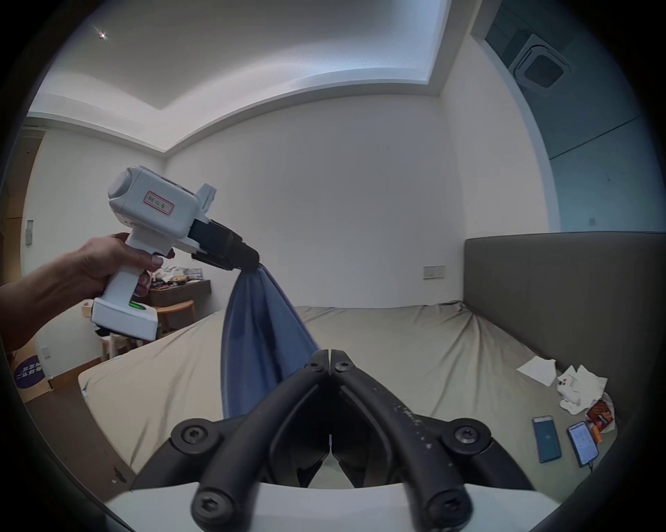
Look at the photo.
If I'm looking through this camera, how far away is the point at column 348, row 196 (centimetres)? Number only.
142.6
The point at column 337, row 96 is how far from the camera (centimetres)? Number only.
134.3
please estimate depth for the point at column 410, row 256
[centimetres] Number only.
138.9
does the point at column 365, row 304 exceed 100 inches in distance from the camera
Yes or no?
no
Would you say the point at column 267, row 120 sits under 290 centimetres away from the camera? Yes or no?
yes
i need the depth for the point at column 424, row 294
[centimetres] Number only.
139.4
